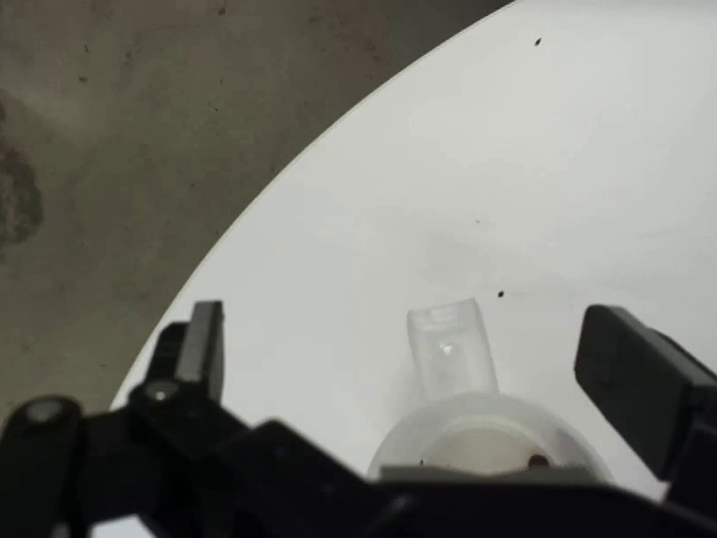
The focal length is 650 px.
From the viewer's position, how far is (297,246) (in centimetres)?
35.1

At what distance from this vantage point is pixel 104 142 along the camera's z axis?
124.2 cm

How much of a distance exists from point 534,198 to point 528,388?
0.091 m

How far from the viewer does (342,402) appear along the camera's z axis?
330 mm

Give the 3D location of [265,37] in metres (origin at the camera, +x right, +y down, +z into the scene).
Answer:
(-0.174, -0.434, 1.200)

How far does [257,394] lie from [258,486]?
26.1 cm

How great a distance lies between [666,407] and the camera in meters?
0.139

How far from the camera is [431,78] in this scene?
352 millimetres

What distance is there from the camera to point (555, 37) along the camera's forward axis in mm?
342

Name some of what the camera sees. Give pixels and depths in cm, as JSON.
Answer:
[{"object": "jug", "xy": [453, 362], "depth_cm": 32.2}]

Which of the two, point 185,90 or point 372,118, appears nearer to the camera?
point 372,118

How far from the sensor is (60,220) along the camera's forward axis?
1.230 m

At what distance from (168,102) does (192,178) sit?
0.175m

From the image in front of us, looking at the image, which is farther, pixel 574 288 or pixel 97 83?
pixel 97 83

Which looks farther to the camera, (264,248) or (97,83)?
(97,83)

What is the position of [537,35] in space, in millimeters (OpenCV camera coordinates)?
(90, -120, 344)

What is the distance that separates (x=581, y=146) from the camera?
1.082 ft
